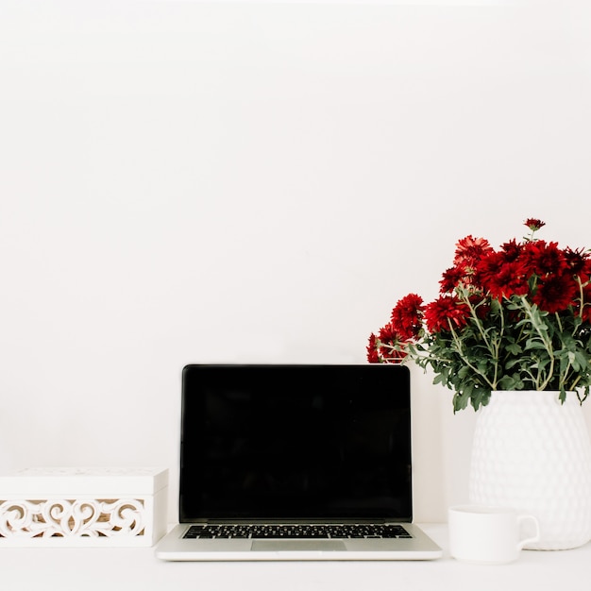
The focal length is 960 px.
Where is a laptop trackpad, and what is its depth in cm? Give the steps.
Position in the image: (297, 546)
Endpoints: (251, 547), (345, 546)
Size in pixels = sqrt((345 - 251)^2 + (547 - 546)^2) = 94 px
Physical size ≈ 11.0 cm
Distance = focal length * physical size / size in pixels = 960 * 11.0 / 94 = 112.3 cm
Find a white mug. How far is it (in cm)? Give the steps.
Position in the image: (488, 533)
Endpoints: (449, 532), (539, 534)
Size in pixels = sqrt((539 - 449)^2 + (534 - 532)^2) = 90 px
Physical size ≈ 10.0 cm
Distance = focal length * physical size / size in pixels = 960 * 10.0 / 90 = 106.7 cm
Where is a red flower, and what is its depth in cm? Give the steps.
Position in the image: (502, 276)
Endpoints: (480, 262), (528, 291)
Size in pixels = sqrt((528 - 480)^2 + (291 - 262)^2) = 56 px
Physical size ≈ 6.4 cm
Distance = focal length * physical size / size in pixels = 960 * 6.4 / 56 = 109.7 cm
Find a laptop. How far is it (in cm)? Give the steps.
Position in the image: (296, 464)
Endpoints: (180, 466), (410, 464)
Size in pixels = sqrt((410 - 180)^2 + (466 - 464)^2) = 230 px
Physical size ≈ 30.6 cm
Distance = focal length * physical size / size in pixels = 960 * 30.6 / 230 = 127.7 cm
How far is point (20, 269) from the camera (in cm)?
140.5
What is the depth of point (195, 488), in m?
1.266
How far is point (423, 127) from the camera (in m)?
1.460
